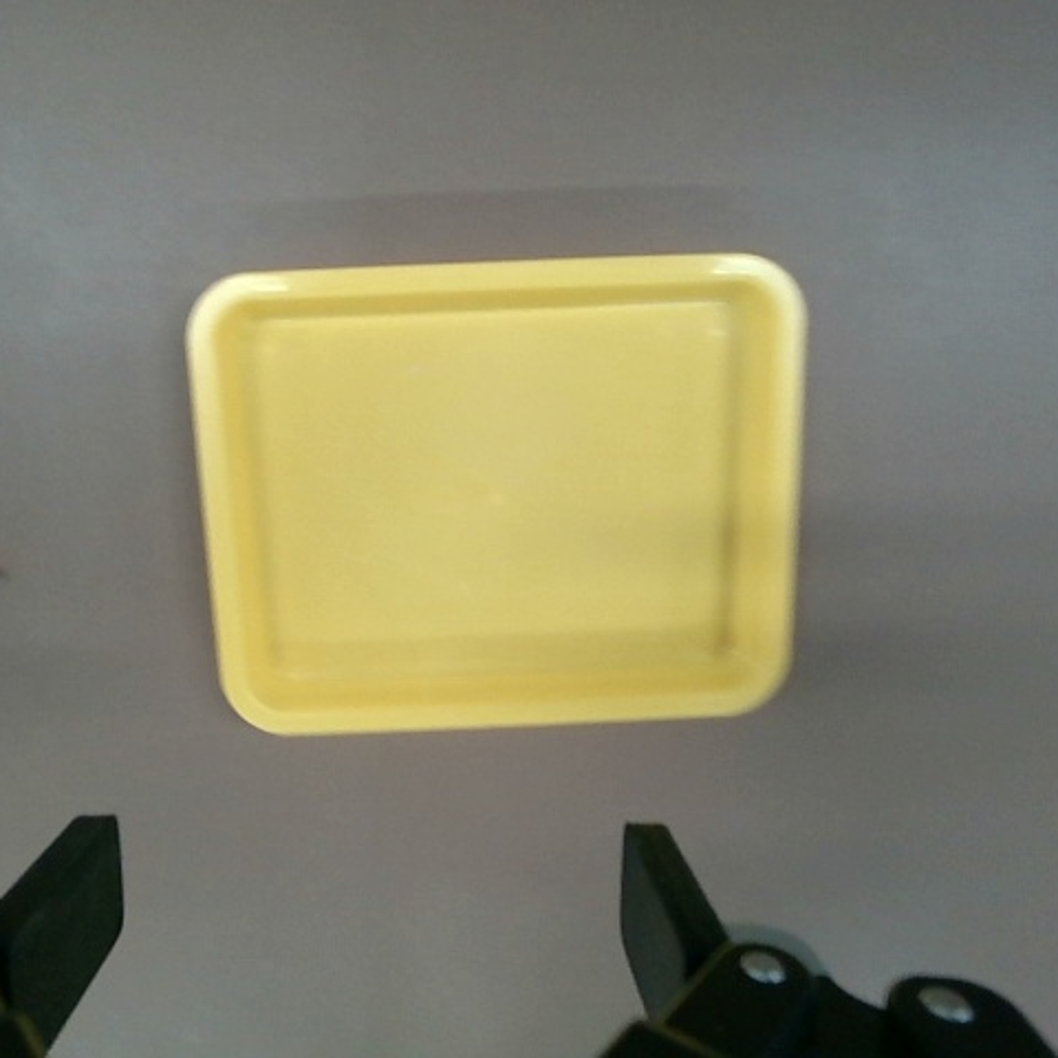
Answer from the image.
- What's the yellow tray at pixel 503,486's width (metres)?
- The yellow tray at pixel 503,486: about 0.332 m.
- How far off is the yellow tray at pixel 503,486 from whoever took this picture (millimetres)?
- 505 mm, roughly.
